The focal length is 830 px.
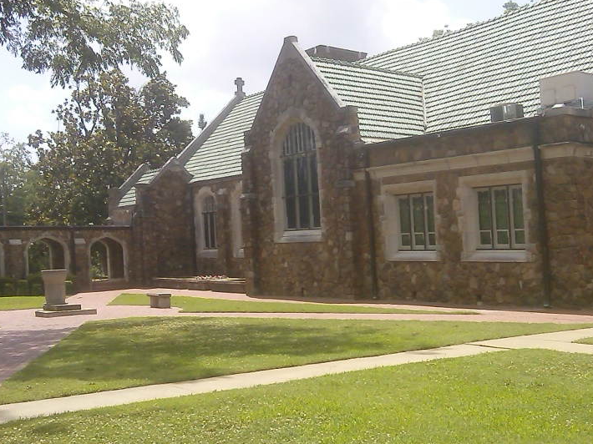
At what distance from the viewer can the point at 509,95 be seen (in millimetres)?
22417

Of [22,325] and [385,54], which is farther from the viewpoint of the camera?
[385,54]

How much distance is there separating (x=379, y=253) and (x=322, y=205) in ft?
8.44

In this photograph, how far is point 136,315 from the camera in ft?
69.1

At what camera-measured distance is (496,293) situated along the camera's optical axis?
1997 cm

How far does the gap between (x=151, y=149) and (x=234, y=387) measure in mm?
48027

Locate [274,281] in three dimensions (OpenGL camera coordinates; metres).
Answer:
(-0.73, -1.98, -27.49)

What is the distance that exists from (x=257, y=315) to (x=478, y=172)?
6.45 metres

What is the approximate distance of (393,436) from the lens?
680 centimetres

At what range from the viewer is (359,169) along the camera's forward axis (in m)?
23.6

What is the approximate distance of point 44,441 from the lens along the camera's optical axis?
283 inches

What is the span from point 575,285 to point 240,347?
863 centimetres

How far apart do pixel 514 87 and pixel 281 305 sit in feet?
28.8

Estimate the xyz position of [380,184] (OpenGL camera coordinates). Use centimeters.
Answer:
(234, 103, -2310)

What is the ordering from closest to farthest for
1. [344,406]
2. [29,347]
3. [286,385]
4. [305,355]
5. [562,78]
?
[344,406], [286,385], [305,355], [29,347], [562,78]

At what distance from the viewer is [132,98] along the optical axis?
191 feet

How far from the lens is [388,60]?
30727 millimetres

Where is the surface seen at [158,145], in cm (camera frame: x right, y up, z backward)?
(-945, 523, -5716)

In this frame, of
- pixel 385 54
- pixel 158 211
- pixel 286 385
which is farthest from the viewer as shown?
pixel 158 211

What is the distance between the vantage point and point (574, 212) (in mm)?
18238

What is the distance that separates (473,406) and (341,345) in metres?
5.59

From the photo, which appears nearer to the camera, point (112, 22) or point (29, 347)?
point (29, 347)
